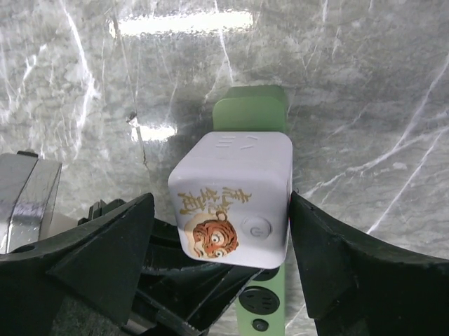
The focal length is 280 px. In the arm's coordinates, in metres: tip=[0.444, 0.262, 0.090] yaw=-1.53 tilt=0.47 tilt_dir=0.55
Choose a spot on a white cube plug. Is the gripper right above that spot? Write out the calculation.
White cube plug: at (231, 175)
Going straight down, the gripper lands at: (219, 200)
Gap right in the picture ≈ 0.010 m
Gap up in the picture ≈ 0.024 m
Picture right, in the arm's axes = (cos(yaw), sin(yaw)) = (cos(-1.53), sin(-1.53)) = (0.041, -0.999)
Picture up, in the arm's axes = (-sin(yaw), cos(yaw)) = (0.999, 0.041)
Move = gap right × picture right + gap up × picture up = 0.010 × (0.041, -0.999) + 0.024 × (0.999, 0.041) = (0.024, -0.009) m
Target = tip + move = (0.444, 0.262) + (0.024, -0.009) = (0.468, 0.253) m
Distance to move = √(0.024² + (-0.009)²) = 0.026 m
Lined up (within 0.02 m)? 0.026 ≥ 0.02, so no
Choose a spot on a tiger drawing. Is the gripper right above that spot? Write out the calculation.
Tiger drawing: at (214, 234)
Going straight down, the gripper lands at: (219, 200)
Gap right in the picture ≈ 0.002 m
Gap up in the picture ≈ -0.009 m
Picture right, in the arm's axes = (cos(yaw), sin(yaw)) = (cos(-1.53), sin(-1.53)) = (0.041, -0.999)
Picture up, in the arm's axes = (-sin(yaw), cos(yaw)) = (0.999, 0.041)
Move = gap right × picture right + gap up × picture up = 0.002 × (0.041, -0.999) + (-0.009) × (0.999, 0.041) = (-0.009, -0.002) m
Target = tip + move = (0.444, 0.262) + (-0.009, -0.002) = (0.435, 0.260) m
Distance to move = √((-0.009)² + (-0.002)²) = 0.009 m
Lined up (within 0.02 m)? 0.009 < 0.02, so yes
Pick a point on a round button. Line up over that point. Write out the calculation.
Round button: at (257, 227)
Going straight down, the gripper lands at: (219, 200)
Gap right in the picture ≈ 0.023 m
Gap up in the picture ≈ -0.001 m
Picture right, in the arm's axes = (cos(yaw), sin(yaw)) = (cos(-1.53), sin(-1.53)) = (0.041, -0.999)
Picture up, in the arm's axes = (-sin(yaw), cos(yaw)) = (0.999, 0.041)
Move = gap right × picture right + gap up × picture up = 0.023 × (0.041, -0.999) + (-0.001) × (0.999, 0.041) = (0.000, -0.023) m
Target = tip + move = (0.444, 0.262) + (0.000, -0.023) = (0.444, 0.239) m
Distance to move = √(0.000² + (-0.023)²) = 0.023 m
Lined up before the move (within 0.02 m)? 0.023 ≥ 0.02, so no
